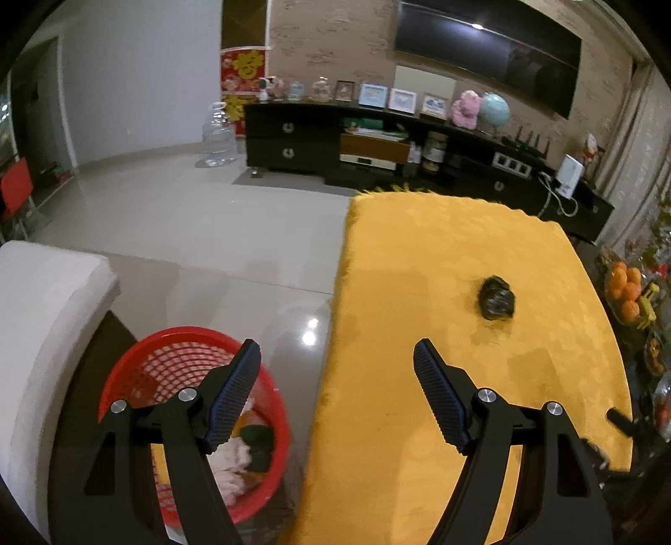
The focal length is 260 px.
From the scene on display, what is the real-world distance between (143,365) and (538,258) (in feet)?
2.198

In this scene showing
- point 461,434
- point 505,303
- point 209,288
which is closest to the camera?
point 461,434

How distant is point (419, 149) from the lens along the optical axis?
1290 mm

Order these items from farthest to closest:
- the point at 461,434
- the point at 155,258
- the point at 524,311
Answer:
the point at 155,258, the point at 524,311, the point at 461,434

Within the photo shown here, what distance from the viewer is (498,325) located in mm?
289

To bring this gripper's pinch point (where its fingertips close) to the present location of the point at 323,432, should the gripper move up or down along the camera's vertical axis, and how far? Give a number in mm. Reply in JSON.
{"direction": "down", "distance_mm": 99}

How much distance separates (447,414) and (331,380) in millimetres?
173

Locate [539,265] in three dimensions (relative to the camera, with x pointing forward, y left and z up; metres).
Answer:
(0.390, -0.399, 0.025)

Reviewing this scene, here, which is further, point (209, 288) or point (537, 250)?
point (209, 288)

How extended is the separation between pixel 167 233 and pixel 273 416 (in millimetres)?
1100

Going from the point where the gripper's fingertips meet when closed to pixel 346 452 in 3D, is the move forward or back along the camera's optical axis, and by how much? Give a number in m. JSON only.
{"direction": "forward", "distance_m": 0.055}

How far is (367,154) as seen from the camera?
1206 mm

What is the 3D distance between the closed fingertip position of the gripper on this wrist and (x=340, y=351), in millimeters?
132

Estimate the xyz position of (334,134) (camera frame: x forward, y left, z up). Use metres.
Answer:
(1.127, 0.005, 0.702)

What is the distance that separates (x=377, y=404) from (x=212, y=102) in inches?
79.70

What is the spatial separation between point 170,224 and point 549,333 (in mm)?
1376

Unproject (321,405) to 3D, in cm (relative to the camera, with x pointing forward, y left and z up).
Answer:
(21.9, 1.3, -11.7)

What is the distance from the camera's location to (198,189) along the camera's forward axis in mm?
1248

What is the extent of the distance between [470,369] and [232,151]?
1777 mm

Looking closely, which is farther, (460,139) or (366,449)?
(460,139)

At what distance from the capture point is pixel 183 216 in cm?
106.7

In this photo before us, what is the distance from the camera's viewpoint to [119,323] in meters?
0.361

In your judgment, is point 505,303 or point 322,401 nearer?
point 322,401

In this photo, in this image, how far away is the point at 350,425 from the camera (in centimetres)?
20.3

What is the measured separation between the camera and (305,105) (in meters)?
1.018

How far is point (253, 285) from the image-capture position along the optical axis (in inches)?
32.01

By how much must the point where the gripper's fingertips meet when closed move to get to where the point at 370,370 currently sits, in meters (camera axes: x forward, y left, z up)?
(0.112, -0.035, -0.056)
